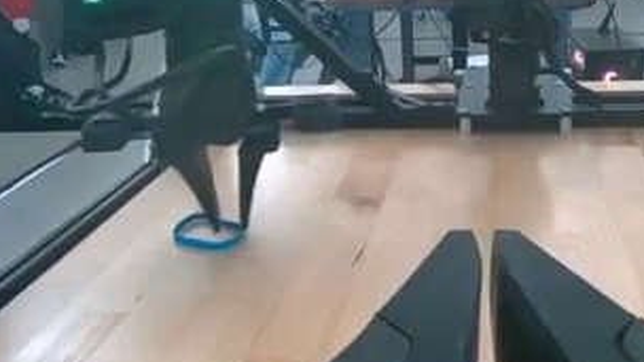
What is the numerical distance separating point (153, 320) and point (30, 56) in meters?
0.498

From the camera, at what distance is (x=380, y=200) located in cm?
59.7

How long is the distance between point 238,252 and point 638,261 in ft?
0.956

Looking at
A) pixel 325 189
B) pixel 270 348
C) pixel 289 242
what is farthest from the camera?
pixel 325 189

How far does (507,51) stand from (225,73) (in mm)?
358

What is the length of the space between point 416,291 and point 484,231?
0.451 m

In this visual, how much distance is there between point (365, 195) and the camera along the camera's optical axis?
605 millimetres

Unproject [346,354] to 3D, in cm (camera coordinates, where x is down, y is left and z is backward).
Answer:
(1.8, -0.3, -7.1)

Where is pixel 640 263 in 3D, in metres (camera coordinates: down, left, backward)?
(0.058, -0.222, -0.456)

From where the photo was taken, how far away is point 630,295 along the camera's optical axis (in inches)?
16.62

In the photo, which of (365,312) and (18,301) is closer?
(365,312)

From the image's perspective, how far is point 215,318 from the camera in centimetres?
45.2

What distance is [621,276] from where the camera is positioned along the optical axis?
1.448 ft

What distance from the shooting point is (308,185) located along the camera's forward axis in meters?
0.643

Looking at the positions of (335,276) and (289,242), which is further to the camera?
(289,242)

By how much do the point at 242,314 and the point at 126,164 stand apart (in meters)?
0.329

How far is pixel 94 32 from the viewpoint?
1.459 feet

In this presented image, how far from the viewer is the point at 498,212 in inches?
21.57

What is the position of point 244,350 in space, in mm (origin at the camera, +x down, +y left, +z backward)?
(99, 44, -416)

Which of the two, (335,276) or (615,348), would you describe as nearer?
(615,348)

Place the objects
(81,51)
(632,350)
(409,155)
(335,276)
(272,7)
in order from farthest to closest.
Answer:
(272,7) > (409,155) > (335,276) > (81,51) > (632,350)

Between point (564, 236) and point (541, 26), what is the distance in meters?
0.279

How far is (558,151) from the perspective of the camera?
665 mm
